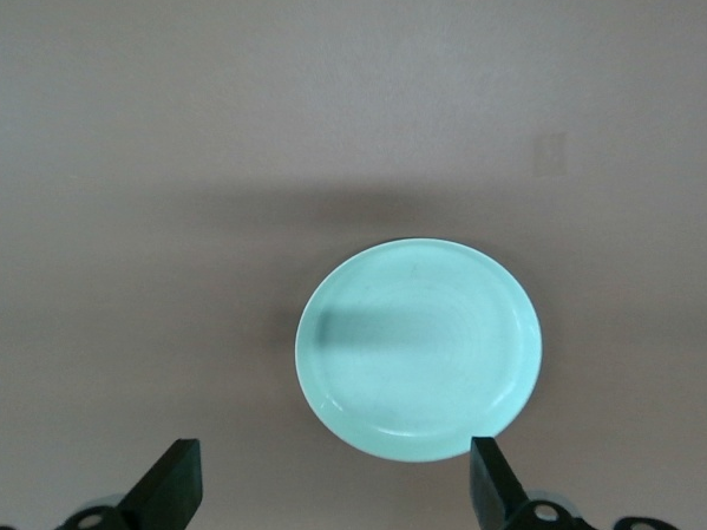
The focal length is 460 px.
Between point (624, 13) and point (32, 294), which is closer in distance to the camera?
point (624, 13)

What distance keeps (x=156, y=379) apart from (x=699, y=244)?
0.43m

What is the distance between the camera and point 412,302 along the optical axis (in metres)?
0.35

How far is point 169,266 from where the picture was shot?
0.35 metres

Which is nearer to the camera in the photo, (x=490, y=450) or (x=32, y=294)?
(x=490, y=450)

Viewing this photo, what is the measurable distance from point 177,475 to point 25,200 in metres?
0.30

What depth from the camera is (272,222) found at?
0.34 meters

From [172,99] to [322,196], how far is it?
0.12 meters

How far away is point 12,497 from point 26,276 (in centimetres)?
21.7

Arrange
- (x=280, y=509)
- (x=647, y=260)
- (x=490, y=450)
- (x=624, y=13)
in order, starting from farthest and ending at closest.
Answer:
1. (x=280, y=509)
2. (x=647, y=260)
3. (x=624, y=13)
4. (x=490, y=450)

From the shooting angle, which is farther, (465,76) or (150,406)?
(150,406)

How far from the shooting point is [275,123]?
0.32m

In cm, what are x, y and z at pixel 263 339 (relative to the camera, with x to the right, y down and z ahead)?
(-7.1, 5.9, 36.2)

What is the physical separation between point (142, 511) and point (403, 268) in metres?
0.25

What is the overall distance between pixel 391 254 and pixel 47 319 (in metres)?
0.28

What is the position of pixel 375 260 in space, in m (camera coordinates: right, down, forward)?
(0.017, -0.003, 0.338)

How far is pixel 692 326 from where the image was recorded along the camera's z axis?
1.122ft

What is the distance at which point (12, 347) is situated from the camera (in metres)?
0.37

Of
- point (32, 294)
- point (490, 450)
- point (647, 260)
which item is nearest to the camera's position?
point (490, 450)

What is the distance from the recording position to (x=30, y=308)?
36.4 cm

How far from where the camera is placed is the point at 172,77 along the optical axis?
312 millimetres

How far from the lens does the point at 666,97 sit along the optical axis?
300mm

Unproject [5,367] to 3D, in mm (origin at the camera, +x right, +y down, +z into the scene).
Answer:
(-286, 85, 379)
